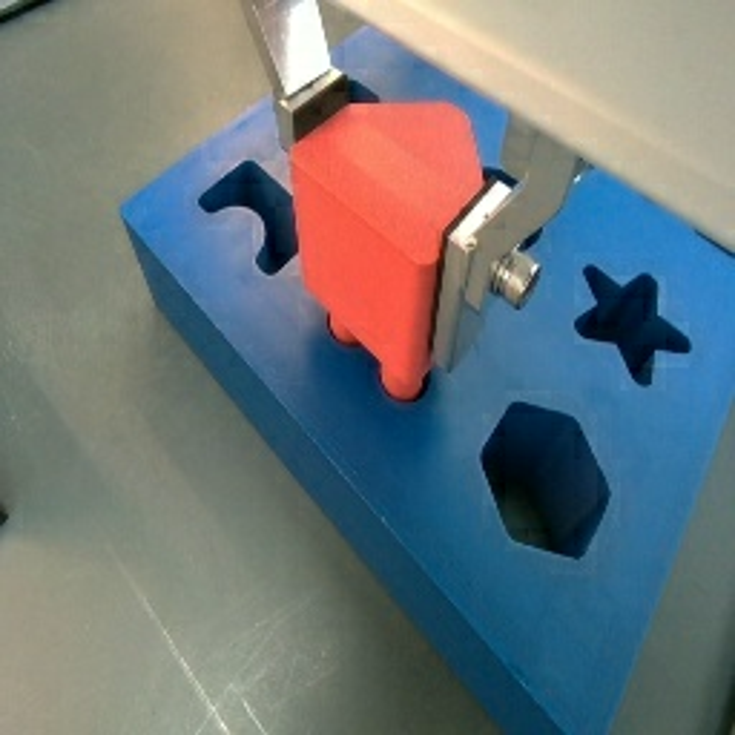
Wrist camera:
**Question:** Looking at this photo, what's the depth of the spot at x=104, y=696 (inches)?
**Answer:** 6.4 inches

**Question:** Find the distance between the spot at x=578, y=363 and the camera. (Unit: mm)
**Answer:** 172 millimeters

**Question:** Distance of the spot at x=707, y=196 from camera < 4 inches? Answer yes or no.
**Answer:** yes

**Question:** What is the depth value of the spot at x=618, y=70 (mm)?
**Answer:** 63 millimeters

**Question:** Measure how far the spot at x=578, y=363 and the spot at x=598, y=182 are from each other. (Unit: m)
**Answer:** 0.086 meters

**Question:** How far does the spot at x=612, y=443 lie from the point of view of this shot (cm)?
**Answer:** 15.8 centimeters

